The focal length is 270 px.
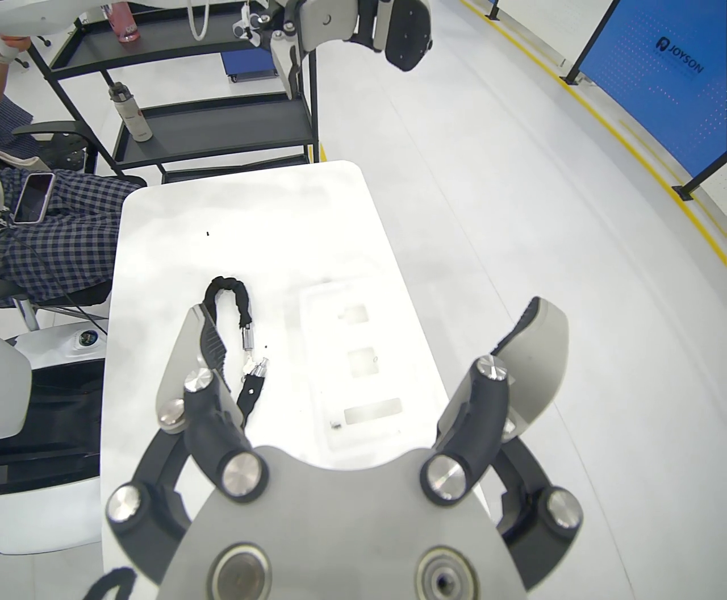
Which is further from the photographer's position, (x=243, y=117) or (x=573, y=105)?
(x=573, y=105)

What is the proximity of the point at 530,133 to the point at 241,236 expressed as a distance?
86.61 inches

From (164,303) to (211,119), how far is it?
977 millimetres

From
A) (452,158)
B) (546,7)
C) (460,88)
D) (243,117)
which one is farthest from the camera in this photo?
(546,7)

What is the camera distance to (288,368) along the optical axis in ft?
1.632

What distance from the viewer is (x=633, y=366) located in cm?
115.1

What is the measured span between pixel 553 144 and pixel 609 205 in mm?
588

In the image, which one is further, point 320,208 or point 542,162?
point 542,162

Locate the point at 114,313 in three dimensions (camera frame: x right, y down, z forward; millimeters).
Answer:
(-476, 52, 514)

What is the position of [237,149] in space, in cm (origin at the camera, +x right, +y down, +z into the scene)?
(-46.3, -53.9, 104.3)

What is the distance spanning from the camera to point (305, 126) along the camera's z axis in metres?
1.097

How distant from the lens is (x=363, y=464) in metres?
0.411

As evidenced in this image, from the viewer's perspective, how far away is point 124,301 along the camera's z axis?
526 millimetres

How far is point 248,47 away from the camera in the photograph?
2.584 ft

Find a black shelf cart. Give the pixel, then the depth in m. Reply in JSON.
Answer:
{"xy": [214, 124], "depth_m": 1.098}

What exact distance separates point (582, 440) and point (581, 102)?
269.0cm

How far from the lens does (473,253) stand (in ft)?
4.469

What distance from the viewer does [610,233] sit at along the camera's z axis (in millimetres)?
1498
